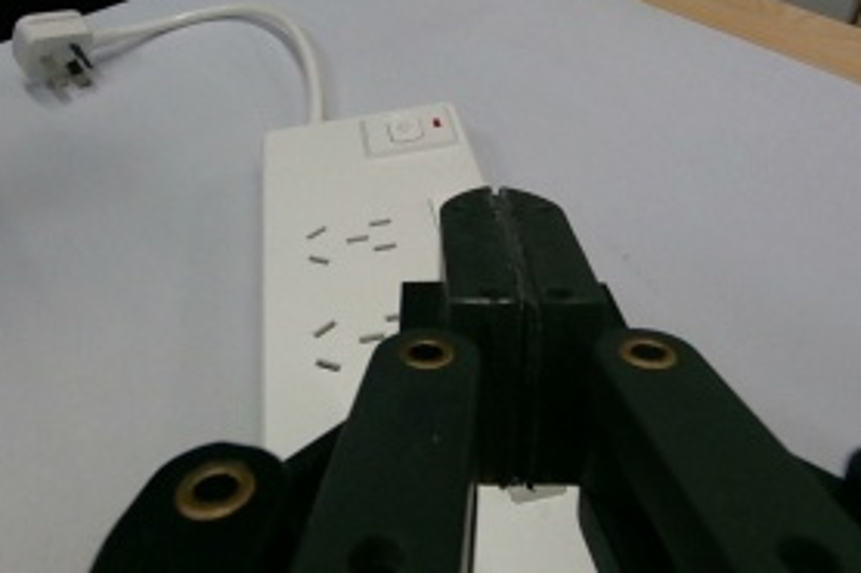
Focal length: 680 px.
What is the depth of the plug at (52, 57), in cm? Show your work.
Actual size ~ 4.5 cm
Edge pixels: (52, 13), (52, 94)
Size in the image = 94 - 13 = 81 px
Distance = focal length * actual size / size in the image = 680 * 4.5 / 81 = 37.8 cm
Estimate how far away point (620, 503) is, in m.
0.07
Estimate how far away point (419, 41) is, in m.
0.39
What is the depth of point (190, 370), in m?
0.23
